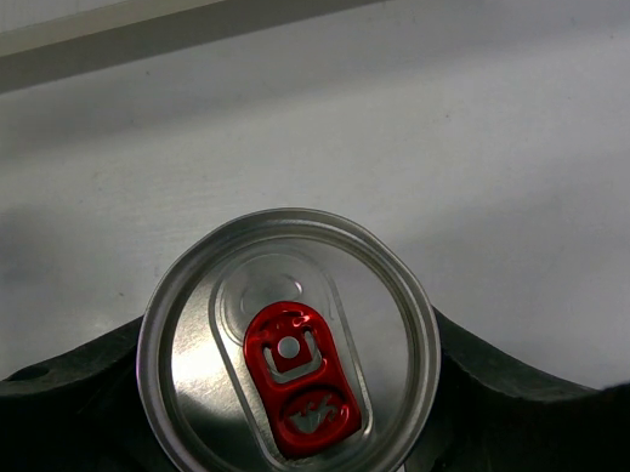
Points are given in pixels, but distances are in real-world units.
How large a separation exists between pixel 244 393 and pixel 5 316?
269mm

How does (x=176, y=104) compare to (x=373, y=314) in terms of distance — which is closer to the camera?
(x=373, y=314)

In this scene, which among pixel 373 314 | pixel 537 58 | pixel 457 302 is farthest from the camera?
pixel 537 58

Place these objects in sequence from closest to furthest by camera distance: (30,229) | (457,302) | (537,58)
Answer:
(457,302) < (537,58) < (30,229)

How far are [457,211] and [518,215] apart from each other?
33 millimetres

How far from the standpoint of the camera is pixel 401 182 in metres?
0.271

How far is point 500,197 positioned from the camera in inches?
10.24

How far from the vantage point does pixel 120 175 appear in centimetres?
29.9

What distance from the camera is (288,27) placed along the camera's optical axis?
0.310 meters

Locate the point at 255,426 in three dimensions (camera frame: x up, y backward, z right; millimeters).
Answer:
(-32, -79, -10)

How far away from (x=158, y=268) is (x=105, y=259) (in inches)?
1.40

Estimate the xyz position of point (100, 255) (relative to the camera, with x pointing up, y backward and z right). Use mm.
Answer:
(-12, -287, -129)

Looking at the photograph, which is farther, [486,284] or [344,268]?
[486,284]

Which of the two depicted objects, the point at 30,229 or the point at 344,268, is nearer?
the point at 344,268

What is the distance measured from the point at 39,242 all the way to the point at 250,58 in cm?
17.6

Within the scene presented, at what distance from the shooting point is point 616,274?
0.240 meters

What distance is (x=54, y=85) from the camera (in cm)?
32.6

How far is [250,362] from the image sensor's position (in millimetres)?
81

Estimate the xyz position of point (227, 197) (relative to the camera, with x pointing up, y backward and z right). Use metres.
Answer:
(0.023, -0.285, -0.052)

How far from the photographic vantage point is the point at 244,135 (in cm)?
29.4

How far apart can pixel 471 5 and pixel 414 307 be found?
0.272 metres

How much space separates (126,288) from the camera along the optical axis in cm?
27.9

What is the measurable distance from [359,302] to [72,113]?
0.302m
